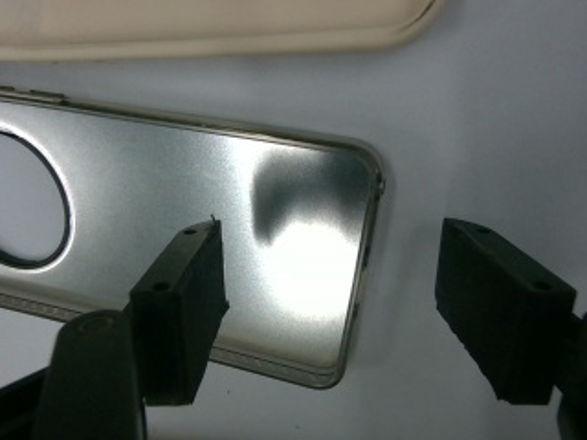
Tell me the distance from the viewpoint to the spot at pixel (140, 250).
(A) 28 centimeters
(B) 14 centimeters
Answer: B
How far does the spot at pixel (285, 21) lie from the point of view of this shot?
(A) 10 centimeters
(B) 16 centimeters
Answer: A
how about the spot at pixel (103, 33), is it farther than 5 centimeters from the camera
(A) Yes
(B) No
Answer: A
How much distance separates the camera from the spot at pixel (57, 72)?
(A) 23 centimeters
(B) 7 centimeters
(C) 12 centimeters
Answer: C
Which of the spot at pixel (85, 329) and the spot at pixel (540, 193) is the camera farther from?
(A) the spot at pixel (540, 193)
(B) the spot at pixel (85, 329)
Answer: A
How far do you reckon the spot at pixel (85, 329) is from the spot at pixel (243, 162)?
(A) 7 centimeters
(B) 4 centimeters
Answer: A
